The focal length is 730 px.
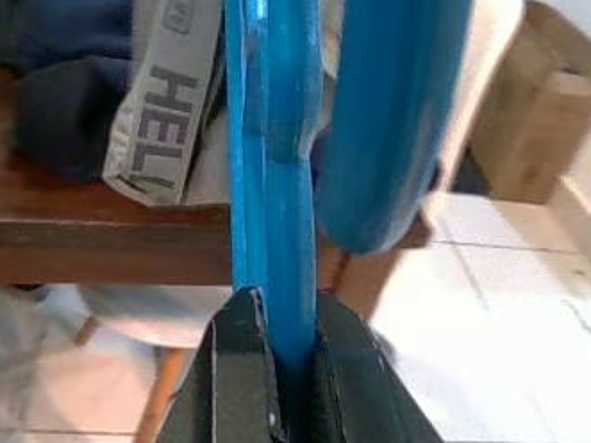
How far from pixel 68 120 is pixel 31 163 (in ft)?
0.158

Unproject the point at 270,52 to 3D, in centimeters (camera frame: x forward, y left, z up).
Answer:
(8.8, 0.4, 2.0)

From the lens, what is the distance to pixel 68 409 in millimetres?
1070

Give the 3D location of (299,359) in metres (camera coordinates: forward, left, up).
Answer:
(0.089, 0.000, -0.017)

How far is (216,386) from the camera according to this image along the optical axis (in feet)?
0.264

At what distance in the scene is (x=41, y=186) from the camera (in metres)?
0.470

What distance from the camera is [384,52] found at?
0.188 ft

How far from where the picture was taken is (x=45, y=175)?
478mm

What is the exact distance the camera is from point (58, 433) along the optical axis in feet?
3.408

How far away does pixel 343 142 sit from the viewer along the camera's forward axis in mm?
63

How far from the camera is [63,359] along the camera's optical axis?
1134 mm

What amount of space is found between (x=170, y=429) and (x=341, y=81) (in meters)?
0.042

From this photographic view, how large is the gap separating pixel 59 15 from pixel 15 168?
0.112 meters

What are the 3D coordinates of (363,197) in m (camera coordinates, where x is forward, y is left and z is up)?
(0.065, -0.006, 0.002)

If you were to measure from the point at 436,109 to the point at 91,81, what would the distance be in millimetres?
441

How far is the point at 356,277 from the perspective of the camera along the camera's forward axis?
581 mm
